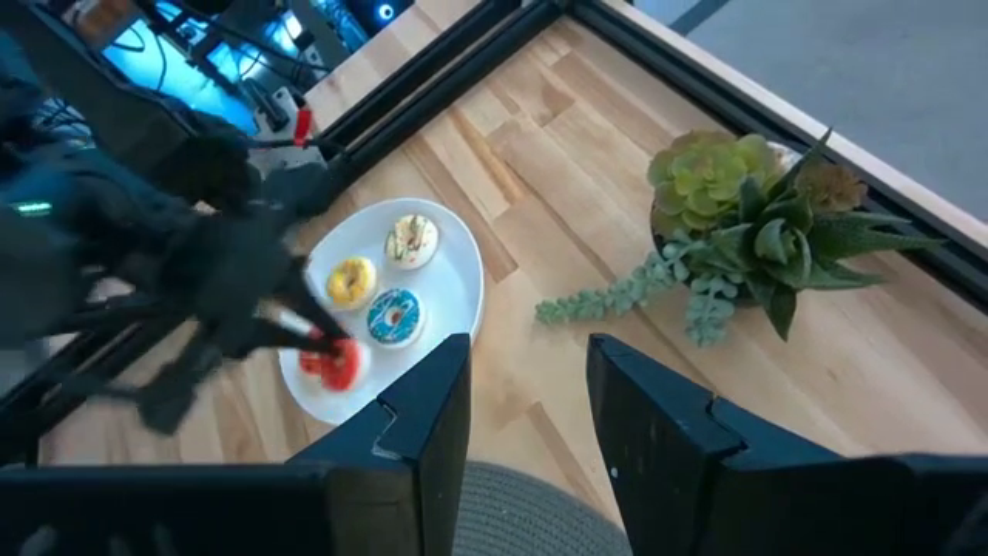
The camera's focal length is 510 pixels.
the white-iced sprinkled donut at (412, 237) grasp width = 4.7 cm
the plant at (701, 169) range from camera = 27.4 cm
